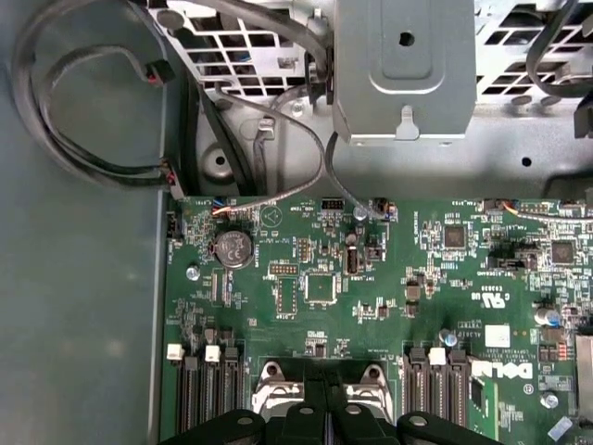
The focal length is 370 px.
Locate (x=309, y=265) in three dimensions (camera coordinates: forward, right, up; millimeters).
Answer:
(206, 7, -22)

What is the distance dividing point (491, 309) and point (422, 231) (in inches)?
2.20

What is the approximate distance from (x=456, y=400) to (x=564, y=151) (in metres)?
0.158

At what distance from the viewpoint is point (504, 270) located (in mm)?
199

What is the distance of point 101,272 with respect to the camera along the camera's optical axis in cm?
15.4

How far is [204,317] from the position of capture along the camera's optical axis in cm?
20.8

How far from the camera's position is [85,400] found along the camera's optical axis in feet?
0.469

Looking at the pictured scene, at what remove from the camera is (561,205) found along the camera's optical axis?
199 millimetres

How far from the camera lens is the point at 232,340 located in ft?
0.669

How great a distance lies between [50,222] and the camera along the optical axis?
0.123 metres

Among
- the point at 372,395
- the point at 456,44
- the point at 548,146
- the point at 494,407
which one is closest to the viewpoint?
the point at 456,44

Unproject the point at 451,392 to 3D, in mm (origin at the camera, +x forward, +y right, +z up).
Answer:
(192, 82, -88)

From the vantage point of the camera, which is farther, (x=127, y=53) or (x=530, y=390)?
(x=530, y=390)

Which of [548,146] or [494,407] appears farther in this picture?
[548,146]

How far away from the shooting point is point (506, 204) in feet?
0.603

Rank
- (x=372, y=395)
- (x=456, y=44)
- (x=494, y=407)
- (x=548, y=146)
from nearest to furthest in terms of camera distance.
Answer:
(x=456, y=44) < (x=494, y=407) < (x=372, y=395) < (x=548, y=146)

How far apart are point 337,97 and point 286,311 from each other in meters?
0.122

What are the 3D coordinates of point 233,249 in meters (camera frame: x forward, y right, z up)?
(0.203, -0.035, -0.013)

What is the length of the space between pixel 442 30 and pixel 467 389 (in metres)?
0.171

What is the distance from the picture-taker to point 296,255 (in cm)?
20.7

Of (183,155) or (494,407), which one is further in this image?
(183,155)

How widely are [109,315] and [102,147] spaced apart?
0.072 meters
